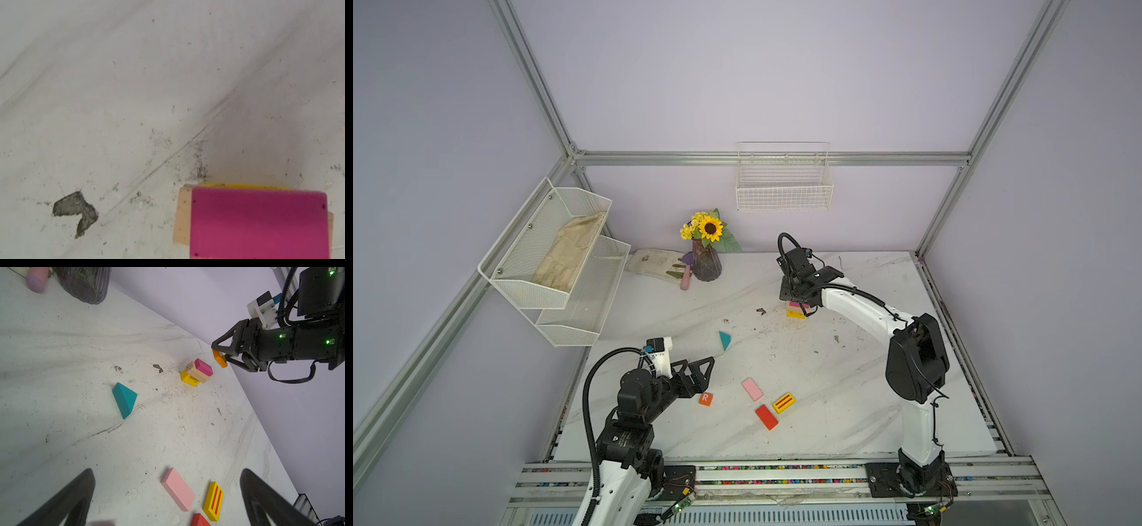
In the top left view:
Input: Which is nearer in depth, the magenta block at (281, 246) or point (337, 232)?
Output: The magenta block at (281, 246).
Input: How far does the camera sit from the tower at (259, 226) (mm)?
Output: About 151 mm.
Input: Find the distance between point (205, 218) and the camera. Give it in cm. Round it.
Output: About 16 cm.
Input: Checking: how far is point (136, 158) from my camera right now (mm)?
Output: About 240 mm.
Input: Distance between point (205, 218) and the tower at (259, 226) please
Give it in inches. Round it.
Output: About 1 in.
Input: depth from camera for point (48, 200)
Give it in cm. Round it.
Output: About 25 cm.
